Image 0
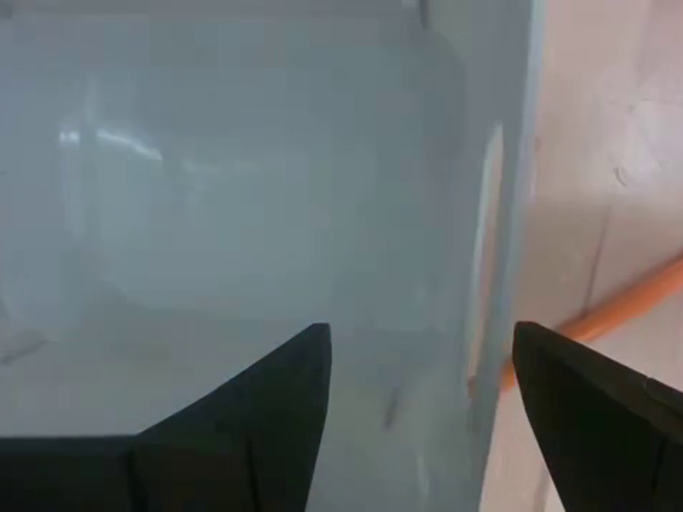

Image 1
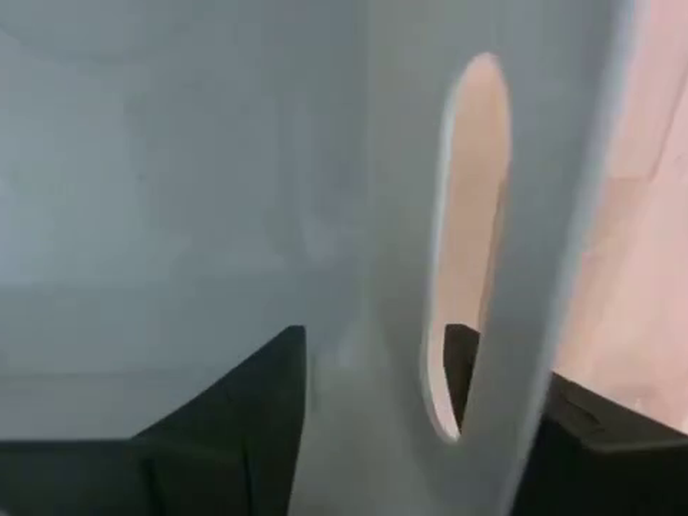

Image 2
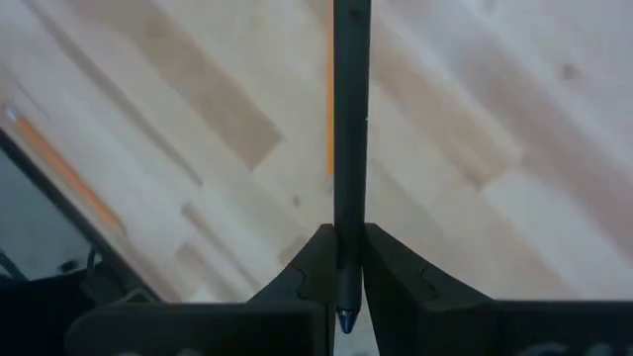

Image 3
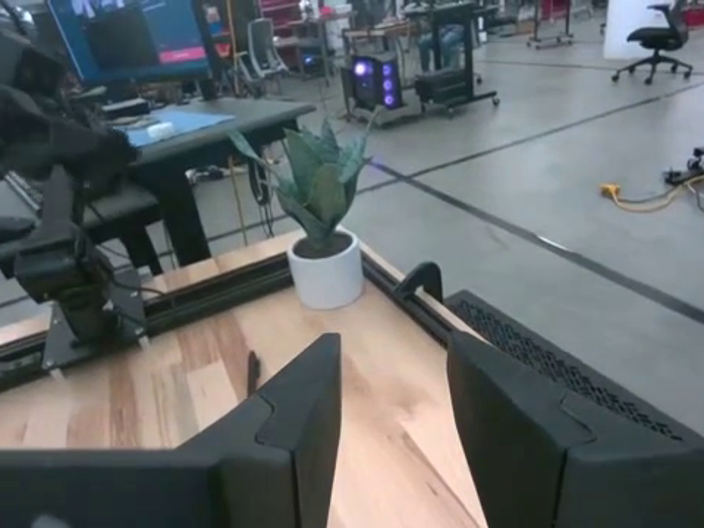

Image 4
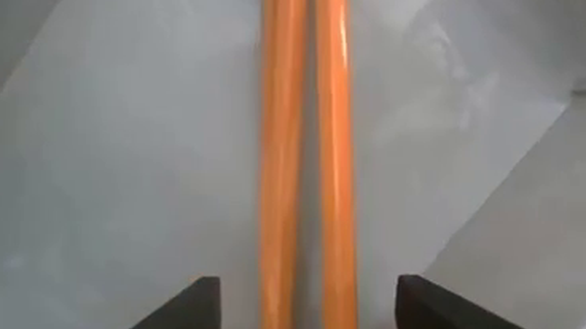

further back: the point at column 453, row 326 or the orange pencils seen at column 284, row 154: The orange pencils seen at column 284, row 154.
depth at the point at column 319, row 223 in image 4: 5.6 in.
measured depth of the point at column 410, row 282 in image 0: 6.1 in.
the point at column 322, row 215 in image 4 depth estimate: 5.5 in.
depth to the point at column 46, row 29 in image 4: 5.4 in.
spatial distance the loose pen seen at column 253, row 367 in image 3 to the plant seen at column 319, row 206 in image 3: 8.1 in.
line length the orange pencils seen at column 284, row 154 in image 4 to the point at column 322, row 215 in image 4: 0.8 in.
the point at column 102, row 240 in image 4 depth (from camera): 5.7 in.
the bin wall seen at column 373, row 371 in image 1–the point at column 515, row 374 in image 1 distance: 3.0 in.
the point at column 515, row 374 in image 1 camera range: 3.1 in.
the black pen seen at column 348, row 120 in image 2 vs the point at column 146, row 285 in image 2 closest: The black pen seen at column 348, row 120 in image 2.
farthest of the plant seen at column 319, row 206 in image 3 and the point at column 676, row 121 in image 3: The point at column 676, row 121 in image 3.
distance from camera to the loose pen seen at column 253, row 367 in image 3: 21.5 in.
